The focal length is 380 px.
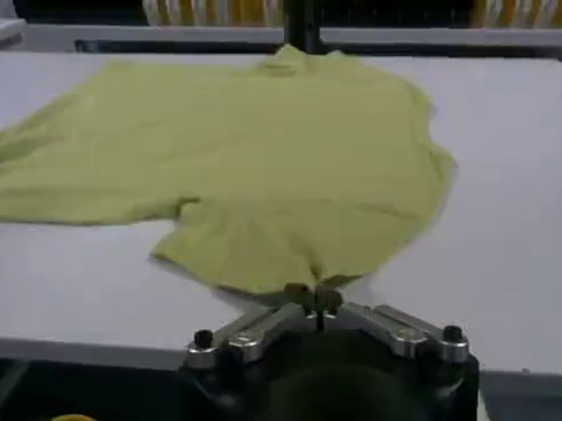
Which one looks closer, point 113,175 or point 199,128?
point 113,175

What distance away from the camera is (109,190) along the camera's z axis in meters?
0.370

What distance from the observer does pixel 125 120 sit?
498 mm

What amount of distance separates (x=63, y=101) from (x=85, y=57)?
0.218m

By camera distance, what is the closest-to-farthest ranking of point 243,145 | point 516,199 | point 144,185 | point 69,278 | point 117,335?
point 117,335 → point 69,278 → point 516,199 → point 144,185 → point 243,145

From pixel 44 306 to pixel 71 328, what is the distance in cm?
3.3

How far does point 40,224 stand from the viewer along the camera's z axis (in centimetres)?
33.5

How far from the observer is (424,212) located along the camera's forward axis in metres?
0.320

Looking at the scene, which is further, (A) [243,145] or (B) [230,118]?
(B) [230,118]

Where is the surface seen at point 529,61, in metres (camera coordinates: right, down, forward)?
(0.438, -0.263, 0.639)

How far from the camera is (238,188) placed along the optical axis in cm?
36.3

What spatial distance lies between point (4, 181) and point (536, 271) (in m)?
0.482

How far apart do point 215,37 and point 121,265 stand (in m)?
1.044

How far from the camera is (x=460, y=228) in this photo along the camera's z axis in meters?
0.304

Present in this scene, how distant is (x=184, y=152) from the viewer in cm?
42.3

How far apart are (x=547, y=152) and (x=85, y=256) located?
0.463 metres

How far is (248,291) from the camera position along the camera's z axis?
0.258 meters

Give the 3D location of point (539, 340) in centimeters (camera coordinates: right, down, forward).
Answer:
(15.8, 7.9, 21.9)

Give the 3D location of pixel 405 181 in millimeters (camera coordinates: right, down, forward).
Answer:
(120, -28, 357)

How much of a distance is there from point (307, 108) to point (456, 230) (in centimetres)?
27.8

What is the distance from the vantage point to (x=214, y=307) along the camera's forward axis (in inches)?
9.98

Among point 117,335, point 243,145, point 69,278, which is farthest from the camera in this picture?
point 243,145

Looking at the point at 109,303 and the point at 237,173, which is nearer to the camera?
the point at 109,303
